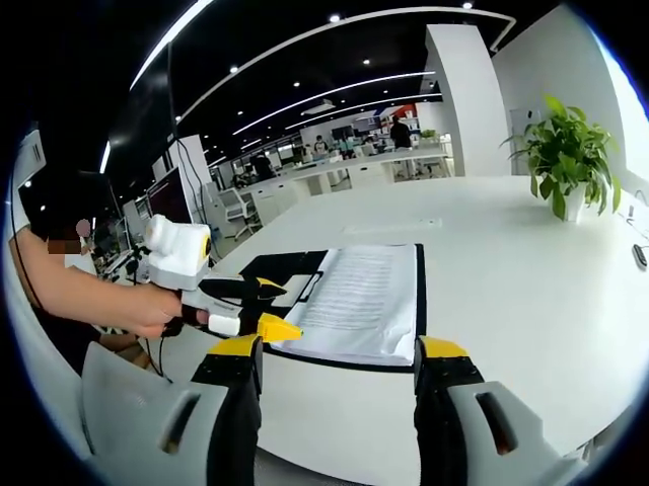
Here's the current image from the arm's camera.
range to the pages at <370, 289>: 365 mm
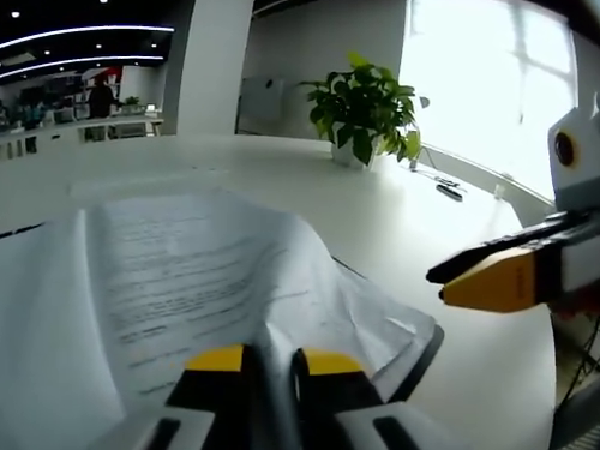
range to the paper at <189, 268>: 165 mm
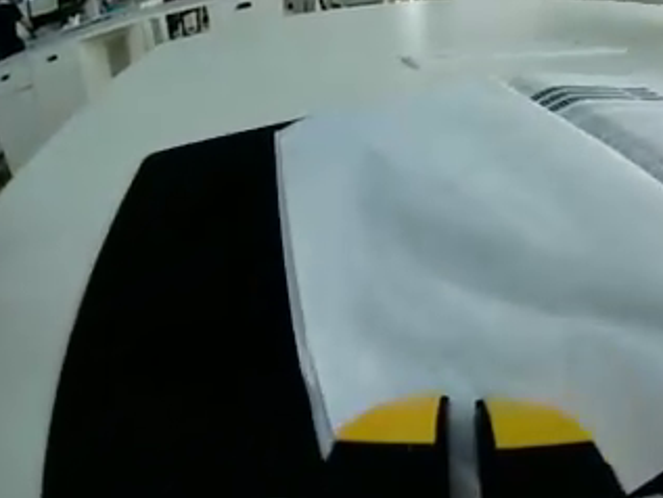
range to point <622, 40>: 480 mm
